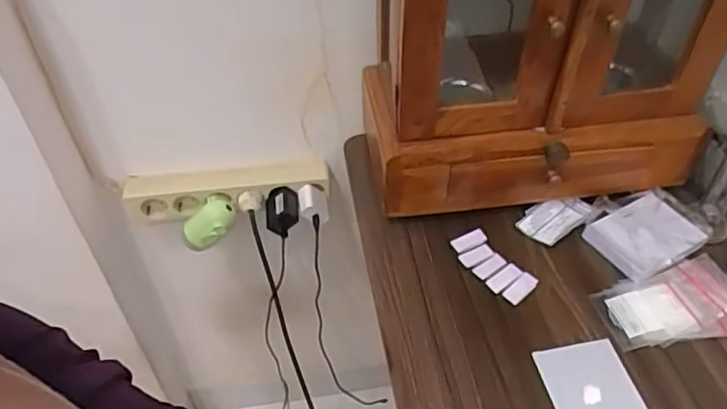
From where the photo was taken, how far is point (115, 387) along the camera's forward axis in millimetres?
309

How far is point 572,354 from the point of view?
1.954ft

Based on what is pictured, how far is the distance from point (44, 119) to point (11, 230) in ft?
0.509

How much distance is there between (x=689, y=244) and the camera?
26.56 inches

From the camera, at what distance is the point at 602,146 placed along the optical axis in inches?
26.34

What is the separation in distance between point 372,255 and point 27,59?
17.89 inches

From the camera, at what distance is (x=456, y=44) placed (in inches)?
29.14

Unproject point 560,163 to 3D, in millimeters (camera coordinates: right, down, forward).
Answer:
(221, -46, 663)

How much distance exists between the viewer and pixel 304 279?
3.381ft

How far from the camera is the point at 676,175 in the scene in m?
0.725

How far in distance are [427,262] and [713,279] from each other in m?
0.306

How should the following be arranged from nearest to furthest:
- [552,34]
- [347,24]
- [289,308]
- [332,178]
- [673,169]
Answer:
1. [552,34]
2. [673,169]
3. [347,24]
4. [332,178]
5. [289,308]

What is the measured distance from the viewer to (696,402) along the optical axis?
1.839ft

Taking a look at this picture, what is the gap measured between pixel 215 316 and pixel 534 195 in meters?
0.679

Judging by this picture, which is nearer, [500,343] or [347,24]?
[500,343]

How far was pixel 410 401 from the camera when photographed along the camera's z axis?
1.842 ft

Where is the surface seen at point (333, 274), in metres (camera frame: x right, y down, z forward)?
(-0.052, 0.120, 1.011)

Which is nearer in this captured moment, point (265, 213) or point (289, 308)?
point (265, 213)

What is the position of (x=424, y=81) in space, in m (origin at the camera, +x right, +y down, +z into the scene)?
(0.064, -0.128, 0.612)

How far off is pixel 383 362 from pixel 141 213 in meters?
0.673

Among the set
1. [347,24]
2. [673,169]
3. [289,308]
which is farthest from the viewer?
[289,308]

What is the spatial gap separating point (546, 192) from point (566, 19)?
0.730 feet
